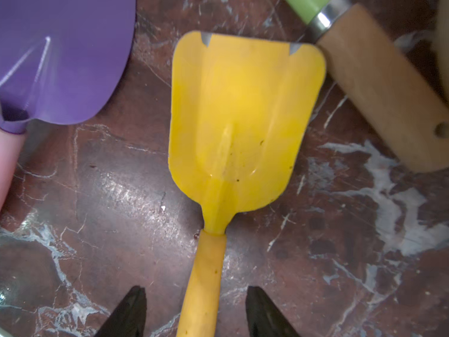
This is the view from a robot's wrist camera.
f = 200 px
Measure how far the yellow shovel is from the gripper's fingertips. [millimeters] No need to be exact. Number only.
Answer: 101
